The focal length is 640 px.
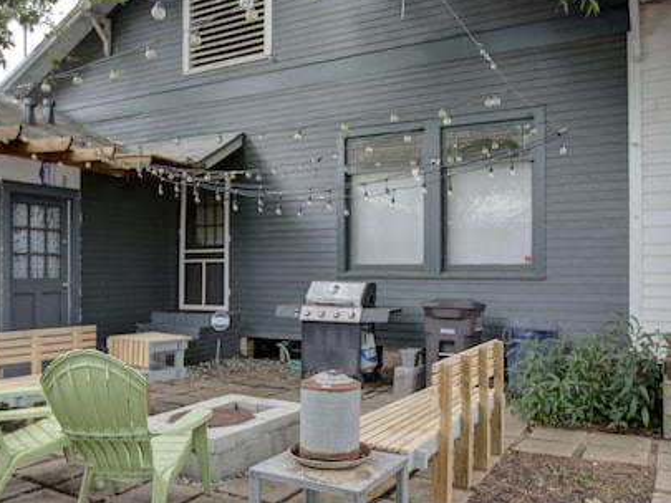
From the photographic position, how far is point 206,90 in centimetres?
877

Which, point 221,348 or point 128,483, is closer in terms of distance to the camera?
point 128,483

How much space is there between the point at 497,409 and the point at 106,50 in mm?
8026

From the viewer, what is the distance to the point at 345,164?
7827 millimetres

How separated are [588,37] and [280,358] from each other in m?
5.11

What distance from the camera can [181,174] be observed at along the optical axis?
752 centimetres

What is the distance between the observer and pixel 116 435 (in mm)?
2818

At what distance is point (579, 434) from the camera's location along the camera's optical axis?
16.3ft

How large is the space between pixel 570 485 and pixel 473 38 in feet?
16.1

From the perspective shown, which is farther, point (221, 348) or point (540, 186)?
point (221, 348)

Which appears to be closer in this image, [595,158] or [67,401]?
[67,401]

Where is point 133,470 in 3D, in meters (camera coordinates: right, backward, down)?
(-0.94, -2.88, 1.02)

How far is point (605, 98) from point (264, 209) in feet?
13.6

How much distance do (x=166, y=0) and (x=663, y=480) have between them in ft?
28.0

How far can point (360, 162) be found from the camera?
777cm

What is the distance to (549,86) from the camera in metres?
6.72

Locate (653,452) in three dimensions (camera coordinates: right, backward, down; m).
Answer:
(2.14, -4.50, 1.36)

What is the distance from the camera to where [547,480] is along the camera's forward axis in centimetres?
383

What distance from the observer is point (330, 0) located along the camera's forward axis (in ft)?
26.0

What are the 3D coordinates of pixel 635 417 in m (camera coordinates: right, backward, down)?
(2.28, -5.09, 1.28)

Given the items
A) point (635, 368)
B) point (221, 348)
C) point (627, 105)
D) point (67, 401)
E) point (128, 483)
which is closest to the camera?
point (67, 401)

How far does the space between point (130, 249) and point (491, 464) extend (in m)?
5.70

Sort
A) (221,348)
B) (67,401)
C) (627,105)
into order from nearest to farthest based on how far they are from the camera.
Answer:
(67,401), (627,105), (221,348)
